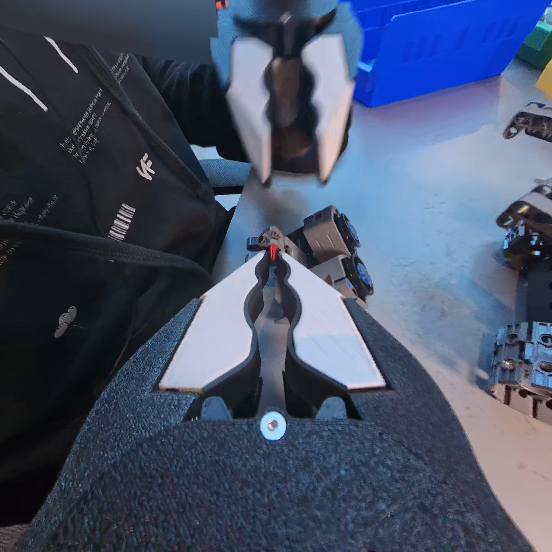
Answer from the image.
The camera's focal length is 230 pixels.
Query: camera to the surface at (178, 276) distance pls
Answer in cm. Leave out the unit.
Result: 18.1
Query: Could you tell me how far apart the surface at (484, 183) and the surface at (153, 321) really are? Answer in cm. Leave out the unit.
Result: 35.6
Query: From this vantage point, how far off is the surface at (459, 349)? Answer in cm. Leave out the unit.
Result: 16.2
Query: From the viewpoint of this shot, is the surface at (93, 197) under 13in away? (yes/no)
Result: yes
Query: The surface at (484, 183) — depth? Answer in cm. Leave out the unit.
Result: 25.5
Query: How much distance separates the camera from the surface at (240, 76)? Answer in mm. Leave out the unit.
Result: 139
